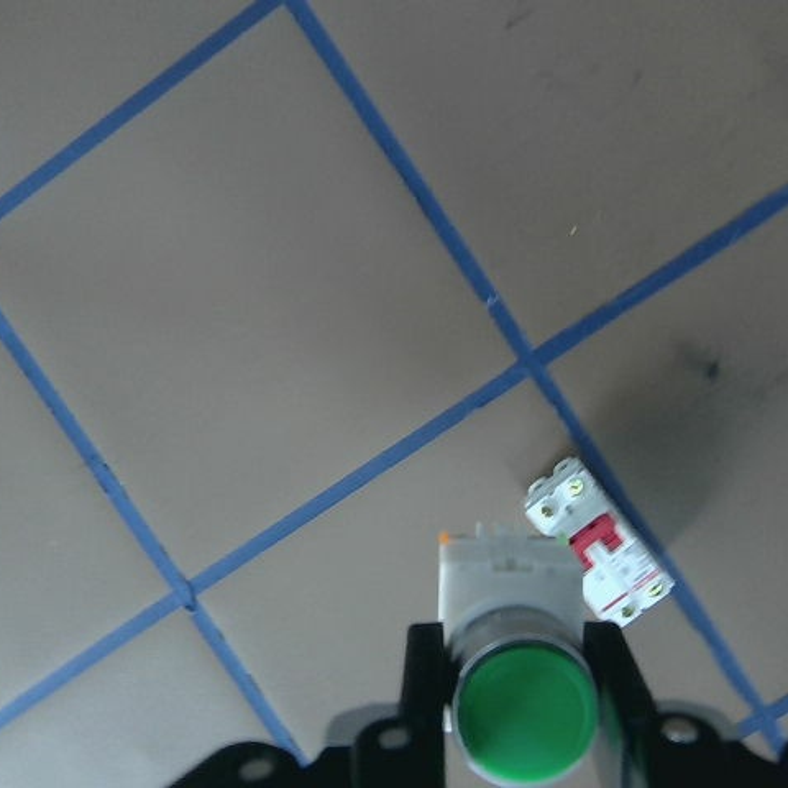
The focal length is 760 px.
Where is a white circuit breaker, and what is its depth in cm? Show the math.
Position in the image: (600, 550)
Opposite edges: (542, 477), (644, 612)
Size in pixels = √((644 - 542)² + (612 - 477)²) = 169 px
Actual size ≈ 8.2 cm
Distance from the camera = focal length × actual size / size in pixels = 760 × 8.2 / 169 = 36.9 cm
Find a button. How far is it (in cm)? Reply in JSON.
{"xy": [526, 716], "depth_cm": 13.5}
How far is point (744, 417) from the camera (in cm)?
41.3
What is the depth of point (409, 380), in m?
0.421
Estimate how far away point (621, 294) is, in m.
0.411
